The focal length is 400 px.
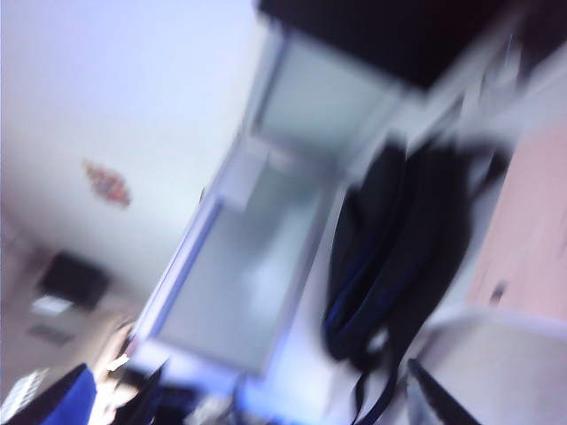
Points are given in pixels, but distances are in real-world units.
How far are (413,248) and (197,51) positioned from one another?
29.71 inches

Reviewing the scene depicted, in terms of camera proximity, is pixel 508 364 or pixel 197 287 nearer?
pixel 508 364

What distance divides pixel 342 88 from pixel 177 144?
27.68 inches

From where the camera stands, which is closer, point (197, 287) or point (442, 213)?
point (442, 213)

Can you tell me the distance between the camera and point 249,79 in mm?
950

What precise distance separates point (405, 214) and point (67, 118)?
1.388m

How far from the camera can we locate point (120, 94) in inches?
49.63

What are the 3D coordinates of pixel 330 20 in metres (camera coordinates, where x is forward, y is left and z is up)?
(0.616, -0.064, 0.290)

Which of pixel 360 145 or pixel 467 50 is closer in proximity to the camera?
pixel 467 50

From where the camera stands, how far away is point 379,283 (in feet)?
1.796

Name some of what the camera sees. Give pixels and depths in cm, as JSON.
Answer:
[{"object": "backpack", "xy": [399, 257], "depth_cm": 52.0}]

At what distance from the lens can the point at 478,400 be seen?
18.25 inches

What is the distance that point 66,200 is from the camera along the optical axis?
2135 mm

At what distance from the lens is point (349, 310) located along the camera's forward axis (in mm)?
619

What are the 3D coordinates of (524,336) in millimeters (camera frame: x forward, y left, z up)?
(438, -255, -135)

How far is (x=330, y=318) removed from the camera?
2.098 ft

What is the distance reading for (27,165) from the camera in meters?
1.949

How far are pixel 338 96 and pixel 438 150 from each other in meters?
0.398
